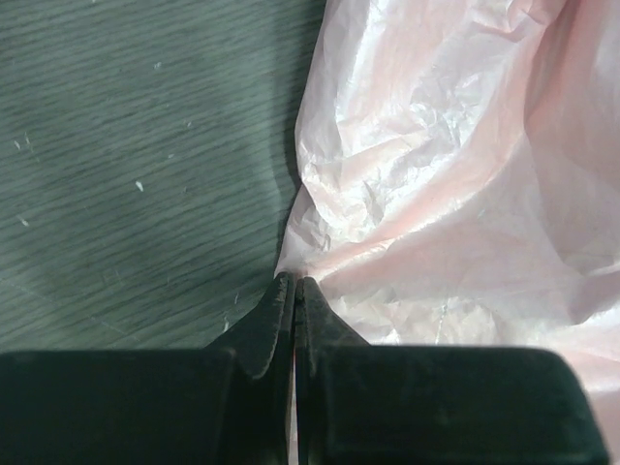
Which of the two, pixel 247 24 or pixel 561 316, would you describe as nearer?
pixel 247 24

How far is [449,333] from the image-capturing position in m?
0.160

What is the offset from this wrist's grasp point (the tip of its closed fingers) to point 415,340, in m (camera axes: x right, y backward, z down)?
(0.045, -0.007, 0.021)

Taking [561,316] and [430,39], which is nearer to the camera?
[430,39]

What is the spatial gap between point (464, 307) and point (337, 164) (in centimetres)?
7.5

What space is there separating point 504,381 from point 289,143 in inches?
4.69

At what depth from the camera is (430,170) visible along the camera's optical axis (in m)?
0.146

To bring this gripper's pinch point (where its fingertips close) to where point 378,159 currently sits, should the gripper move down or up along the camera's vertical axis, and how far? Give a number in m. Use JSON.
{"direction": "up", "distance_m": 0.043}

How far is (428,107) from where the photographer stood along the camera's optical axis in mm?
144

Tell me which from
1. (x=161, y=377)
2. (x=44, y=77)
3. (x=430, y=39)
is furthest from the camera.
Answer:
(x=430, y=39)

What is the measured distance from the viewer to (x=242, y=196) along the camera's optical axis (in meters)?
0.140

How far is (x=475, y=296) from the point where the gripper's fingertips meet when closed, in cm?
7.1

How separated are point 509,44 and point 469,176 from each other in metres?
0.047

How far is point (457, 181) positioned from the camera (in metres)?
0.153

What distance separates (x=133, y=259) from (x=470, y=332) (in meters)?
0.125

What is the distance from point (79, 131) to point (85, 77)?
0.015 metres

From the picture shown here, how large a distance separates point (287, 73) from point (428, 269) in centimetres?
8.6

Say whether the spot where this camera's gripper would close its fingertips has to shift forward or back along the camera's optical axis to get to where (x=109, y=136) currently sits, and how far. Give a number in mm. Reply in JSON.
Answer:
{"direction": "back", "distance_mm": 25}

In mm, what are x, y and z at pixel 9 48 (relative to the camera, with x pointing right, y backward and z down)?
(-83, -112, -51)

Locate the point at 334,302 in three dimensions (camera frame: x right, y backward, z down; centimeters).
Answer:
(0.9, -14.8, 2.5)

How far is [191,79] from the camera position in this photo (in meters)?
0.129

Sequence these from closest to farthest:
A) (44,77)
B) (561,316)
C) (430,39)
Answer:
(44,77) < (430,39) < (561,316)

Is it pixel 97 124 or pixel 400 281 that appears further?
pixel 400 281

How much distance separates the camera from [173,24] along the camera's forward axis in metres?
0.124

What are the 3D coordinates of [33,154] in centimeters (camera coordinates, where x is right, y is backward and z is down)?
(-8.0, -11.9, -2.3)

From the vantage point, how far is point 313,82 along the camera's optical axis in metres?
0.131

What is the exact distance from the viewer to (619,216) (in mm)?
160
